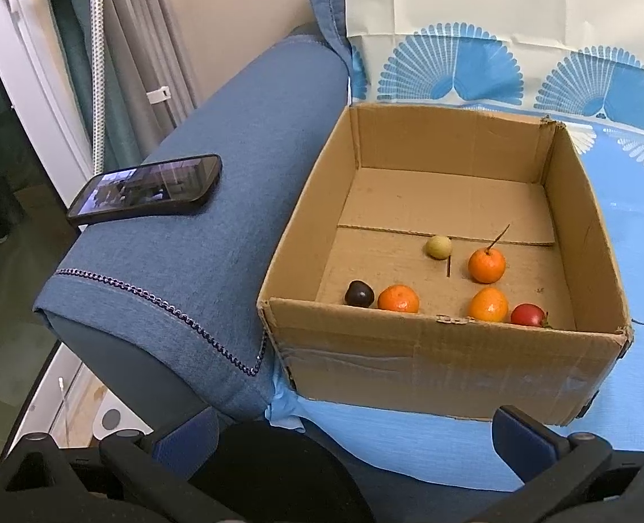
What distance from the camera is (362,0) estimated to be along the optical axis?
656mm

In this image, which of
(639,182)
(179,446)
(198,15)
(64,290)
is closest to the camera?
(179,446)

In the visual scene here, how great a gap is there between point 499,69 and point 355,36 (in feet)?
0.866

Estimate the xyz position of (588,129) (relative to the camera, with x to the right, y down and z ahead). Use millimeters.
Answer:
(481, -258, 639)

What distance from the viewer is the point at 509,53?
0.635m

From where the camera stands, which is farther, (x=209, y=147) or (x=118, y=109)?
(x=118, y=109)

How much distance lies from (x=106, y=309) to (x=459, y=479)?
0.317 meters

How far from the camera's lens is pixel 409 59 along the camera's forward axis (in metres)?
0.690

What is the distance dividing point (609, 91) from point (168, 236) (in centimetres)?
76.7

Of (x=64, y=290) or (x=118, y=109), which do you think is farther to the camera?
(x=118, y=109)

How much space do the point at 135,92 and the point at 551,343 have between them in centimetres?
87.6

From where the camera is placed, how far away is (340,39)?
704 mm

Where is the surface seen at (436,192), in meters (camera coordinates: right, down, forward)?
(0.147, -0.091, 0.529)

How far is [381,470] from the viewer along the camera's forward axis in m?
0.328

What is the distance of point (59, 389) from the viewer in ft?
3.022

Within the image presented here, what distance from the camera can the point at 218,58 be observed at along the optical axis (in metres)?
0.999

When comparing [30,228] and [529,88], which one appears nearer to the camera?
[529,88]

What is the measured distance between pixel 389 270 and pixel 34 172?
105.4 cm

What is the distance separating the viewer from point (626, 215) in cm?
48.9

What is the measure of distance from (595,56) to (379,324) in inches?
26.75

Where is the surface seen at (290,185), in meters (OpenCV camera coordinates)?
(-0.036, -0.084, 0.463)

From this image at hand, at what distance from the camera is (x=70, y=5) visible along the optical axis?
0.637m

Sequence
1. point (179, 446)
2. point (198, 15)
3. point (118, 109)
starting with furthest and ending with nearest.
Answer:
1. point (198, 15)
2. point (118, 109)
3. point (179, 446)
